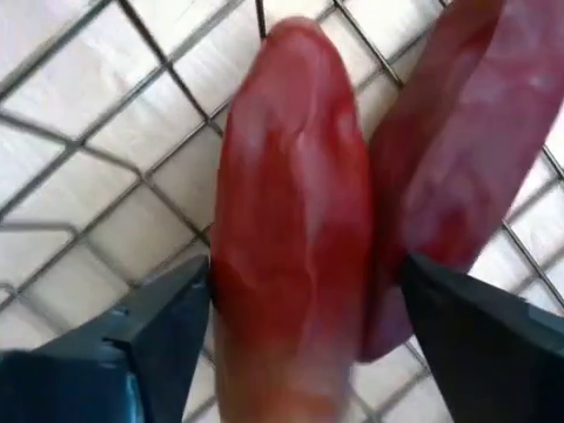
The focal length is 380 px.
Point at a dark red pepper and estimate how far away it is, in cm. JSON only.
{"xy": [461, 133], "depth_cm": 10.4}
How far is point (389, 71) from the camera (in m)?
0.133
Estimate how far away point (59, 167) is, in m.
0.125
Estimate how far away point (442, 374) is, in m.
0.085
